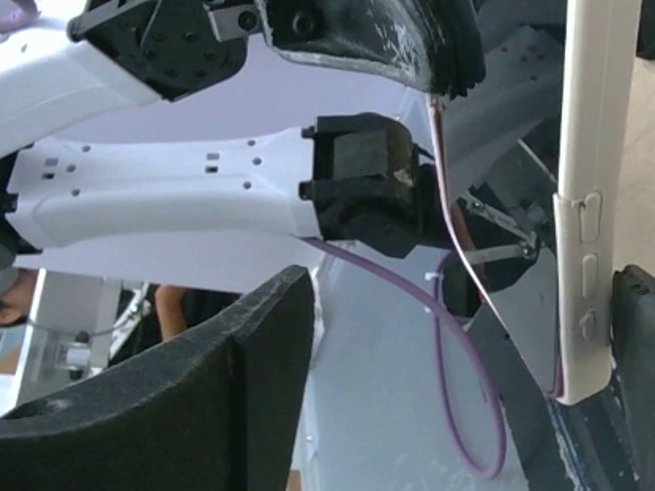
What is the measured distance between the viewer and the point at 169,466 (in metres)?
0.082

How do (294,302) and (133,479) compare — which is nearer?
(133,479)

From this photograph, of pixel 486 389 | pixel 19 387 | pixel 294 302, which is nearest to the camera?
pixel 294 302

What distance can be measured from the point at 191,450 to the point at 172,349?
0.78 inches

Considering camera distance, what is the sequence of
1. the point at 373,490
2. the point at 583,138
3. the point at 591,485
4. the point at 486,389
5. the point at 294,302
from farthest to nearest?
the point at 373,490
the point at 486,389
the point at 591,485
the point at 294,302
the point at 583,138

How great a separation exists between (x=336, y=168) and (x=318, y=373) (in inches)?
21.80

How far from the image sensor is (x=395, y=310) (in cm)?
71.4

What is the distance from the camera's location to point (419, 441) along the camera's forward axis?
2.005 ft

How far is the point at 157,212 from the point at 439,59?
359 millimetres

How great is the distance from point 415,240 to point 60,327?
96.6 cm

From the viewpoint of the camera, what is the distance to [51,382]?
1.297 metres

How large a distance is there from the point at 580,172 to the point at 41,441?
3.41 inches

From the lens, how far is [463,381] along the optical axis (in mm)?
545

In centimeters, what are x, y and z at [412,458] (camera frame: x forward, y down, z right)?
(61.6, 18.9, 7.7)

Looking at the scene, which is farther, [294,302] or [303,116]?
[303,116]

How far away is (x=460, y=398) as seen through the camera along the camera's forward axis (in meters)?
0.545

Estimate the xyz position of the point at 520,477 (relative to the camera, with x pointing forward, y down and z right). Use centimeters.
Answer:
(44.2, 15.3, 12.6)

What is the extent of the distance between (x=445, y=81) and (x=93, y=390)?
0.315 ft

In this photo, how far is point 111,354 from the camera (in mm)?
1375

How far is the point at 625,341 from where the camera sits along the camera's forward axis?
0.125 m

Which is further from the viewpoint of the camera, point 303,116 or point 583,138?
point 303,116

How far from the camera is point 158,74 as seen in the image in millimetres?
345

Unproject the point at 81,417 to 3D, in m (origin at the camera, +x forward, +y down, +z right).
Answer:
(0.075, 0.017, -0.024)
